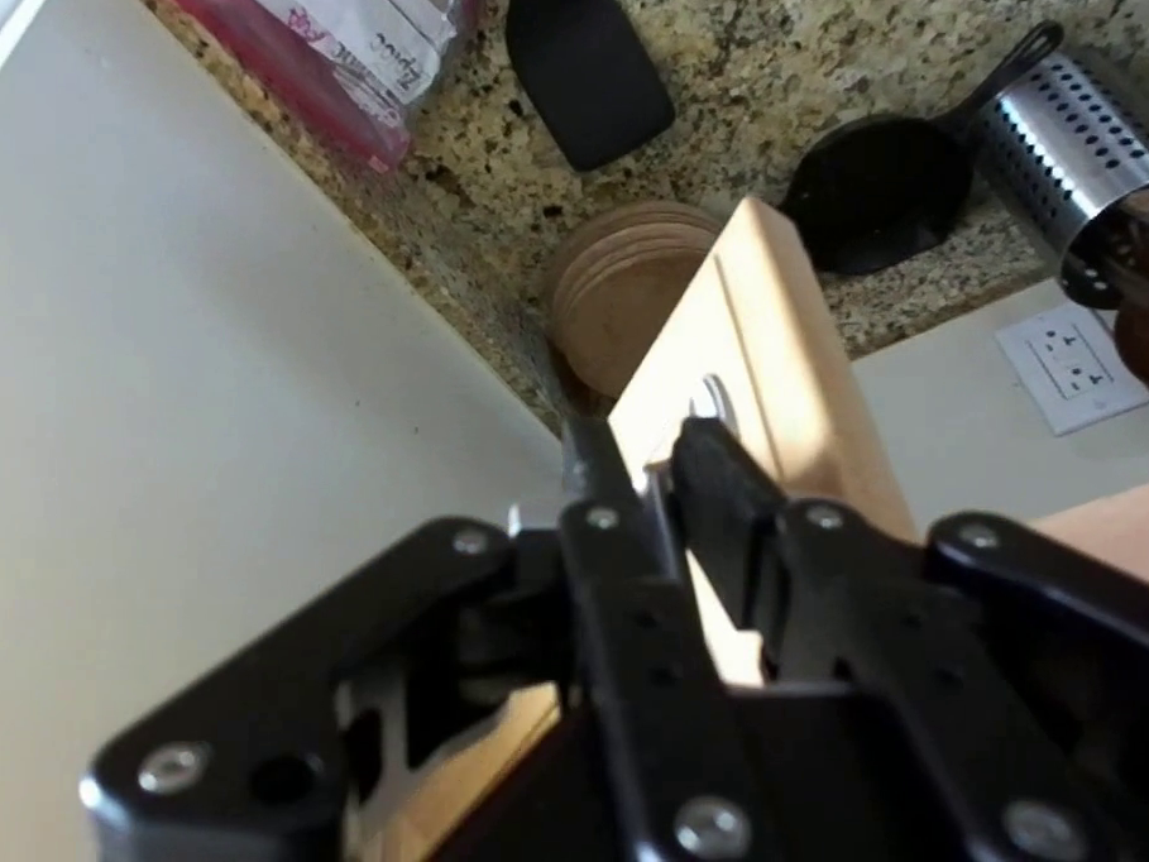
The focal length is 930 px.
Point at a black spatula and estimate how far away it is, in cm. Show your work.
Position in the image: (584, 67)
Opposite edges: (517, 76), (627, 18)
Apparent size = √((627 − 517)² + (76 − 18)²) = 124 px
True size ≈ 9.2 cm
Depth = focal length × true size ÷ apparent size = 930 × 9.2 ÷ 124 = 69.0 cm
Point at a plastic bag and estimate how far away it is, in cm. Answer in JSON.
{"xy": [343, 23], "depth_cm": 60.9}
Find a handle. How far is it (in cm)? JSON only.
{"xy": [1033, 48], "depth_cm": 70.7}
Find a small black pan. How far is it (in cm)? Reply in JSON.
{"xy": [881, 181], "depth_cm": 77.7}
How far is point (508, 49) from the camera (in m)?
0.704
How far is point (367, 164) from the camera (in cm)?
71.0
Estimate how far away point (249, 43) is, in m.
0.608
